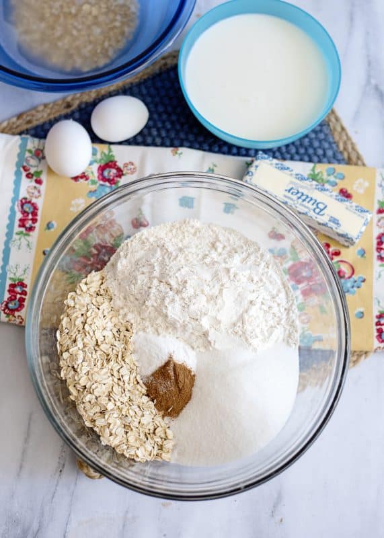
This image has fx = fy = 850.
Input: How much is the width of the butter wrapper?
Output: 0.035 m
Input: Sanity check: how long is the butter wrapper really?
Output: 0.118 m
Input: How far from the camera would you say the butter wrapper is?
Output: 0.770 m
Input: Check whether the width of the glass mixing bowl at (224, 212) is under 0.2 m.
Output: no
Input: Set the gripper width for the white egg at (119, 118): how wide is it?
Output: 0.040 m
